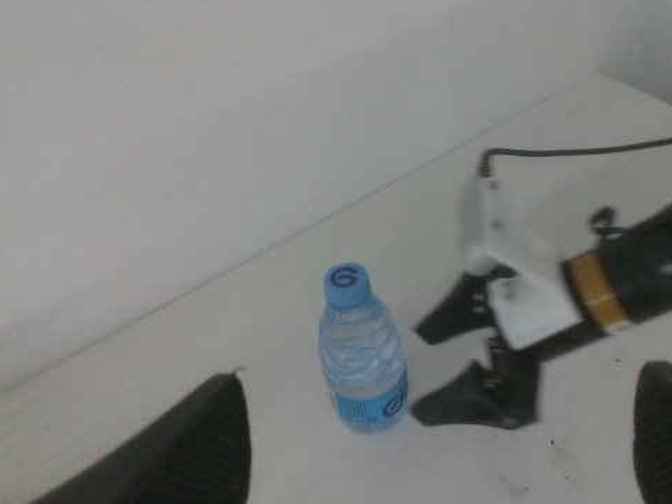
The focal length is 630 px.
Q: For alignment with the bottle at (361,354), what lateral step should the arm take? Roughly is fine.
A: Left: 2 inches.
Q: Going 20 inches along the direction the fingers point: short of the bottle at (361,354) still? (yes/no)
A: No.
